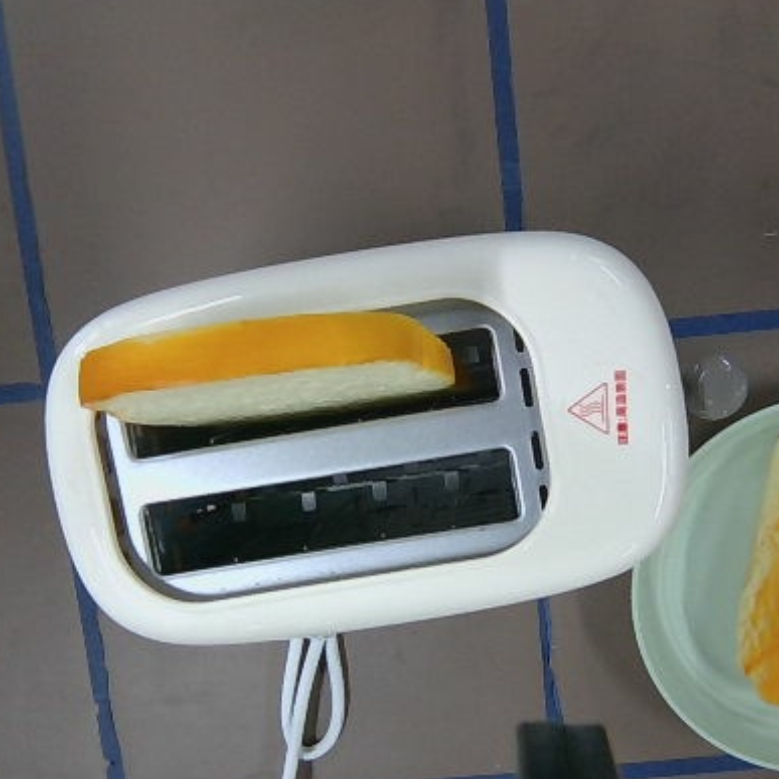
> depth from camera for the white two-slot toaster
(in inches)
about 12.6 in
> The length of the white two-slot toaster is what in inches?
about 8.5 in
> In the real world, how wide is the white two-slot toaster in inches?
about 5.0 in
